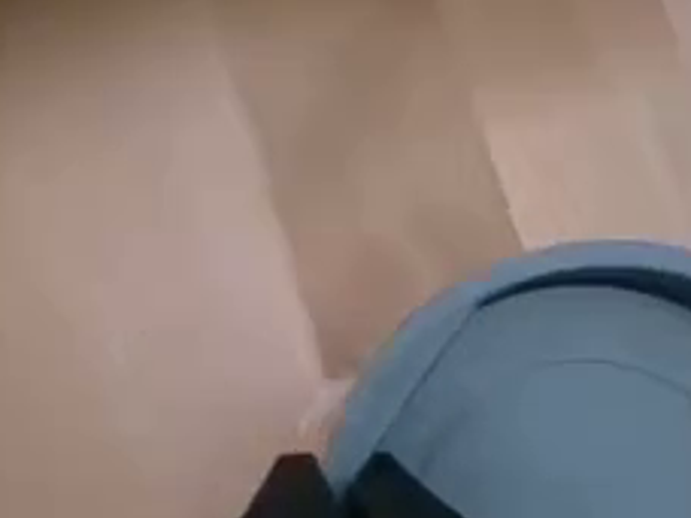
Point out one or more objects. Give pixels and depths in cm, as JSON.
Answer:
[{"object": "red-and-green-labelled can", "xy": [647, 480], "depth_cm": 11.5}]

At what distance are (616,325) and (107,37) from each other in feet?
0.485

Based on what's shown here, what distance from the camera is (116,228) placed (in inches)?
8.38

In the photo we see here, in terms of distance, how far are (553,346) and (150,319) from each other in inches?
4.41

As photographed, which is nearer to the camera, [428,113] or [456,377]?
[456,377]

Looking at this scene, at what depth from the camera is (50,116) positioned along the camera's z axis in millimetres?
219

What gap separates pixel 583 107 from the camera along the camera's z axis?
0.223 meters

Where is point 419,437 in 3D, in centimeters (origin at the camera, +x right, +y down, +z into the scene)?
(0.8, 2.0, 11.1)

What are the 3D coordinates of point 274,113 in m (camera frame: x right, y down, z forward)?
(-0.016, -0.032, 0.221)

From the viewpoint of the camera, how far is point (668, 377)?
4.68 inches

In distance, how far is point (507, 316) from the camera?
0.384 feet

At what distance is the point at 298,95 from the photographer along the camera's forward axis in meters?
0.222

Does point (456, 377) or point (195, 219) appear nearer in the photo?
point (456, 377)

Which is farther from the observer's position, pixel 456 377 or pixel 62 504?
pixel 62 504

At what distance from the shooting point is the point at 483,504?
11.1 cm

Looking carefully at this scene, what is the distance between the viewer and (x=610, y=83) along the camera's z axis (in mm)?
225

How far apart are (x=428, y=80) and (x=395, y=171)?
2.2 cm
